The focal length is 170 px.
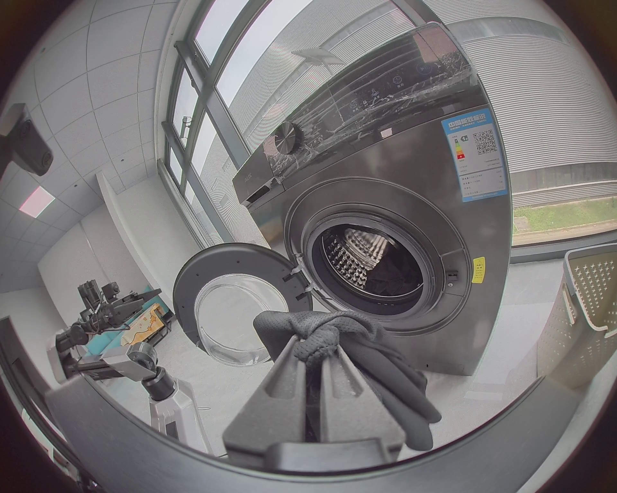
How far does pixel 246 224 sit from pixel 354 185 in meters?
1.93

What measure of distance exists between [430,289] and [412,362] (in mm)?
366

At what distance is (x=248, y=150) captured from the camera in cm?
127.6

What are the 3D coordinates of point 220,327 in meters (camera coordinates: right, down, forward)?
(-0.279, 0.259, 0.463)

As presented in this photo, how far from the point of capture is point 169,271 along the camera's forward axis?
273.1 cm

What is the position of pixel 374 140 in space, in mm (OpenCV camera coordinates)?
(92, -149, 201)

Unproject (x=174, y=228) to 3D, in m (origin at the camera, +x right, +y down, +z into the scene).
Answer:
(-2.774, -0.373, 2.880)

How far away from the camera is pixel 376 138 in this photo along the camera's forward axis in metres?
0.20

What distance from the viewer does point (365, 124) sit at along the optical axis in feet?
0.62

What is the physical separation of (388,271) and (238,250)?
44.3cm

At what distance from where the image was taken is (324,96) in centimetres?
20.1

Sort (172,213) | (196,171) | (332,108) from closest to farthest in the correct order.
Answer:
1. (332,108)
2. (196,171)
3. (172,213)

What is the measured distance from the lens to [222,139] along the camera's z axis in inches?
46.06

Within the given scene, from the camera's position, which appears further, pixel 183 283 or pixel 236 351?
pixel 236 351

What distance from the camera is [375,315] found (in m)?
0.43

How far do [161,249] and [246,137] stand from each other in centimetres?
296.0

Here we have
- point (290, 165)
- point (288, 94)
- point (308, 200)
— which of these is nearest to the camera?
point (290, 165)

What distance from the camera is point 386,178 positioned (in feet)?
0.74

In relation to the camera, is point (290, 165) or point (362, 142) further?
point (290, 165)

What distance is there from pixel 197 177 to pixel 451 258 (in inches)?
117.68

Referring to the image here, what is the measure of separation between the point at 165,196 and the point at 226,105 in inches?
109.74

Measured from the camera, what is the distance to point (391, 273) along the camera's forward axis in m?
0.47

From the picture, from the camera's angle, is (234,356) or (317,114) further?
(234,356)
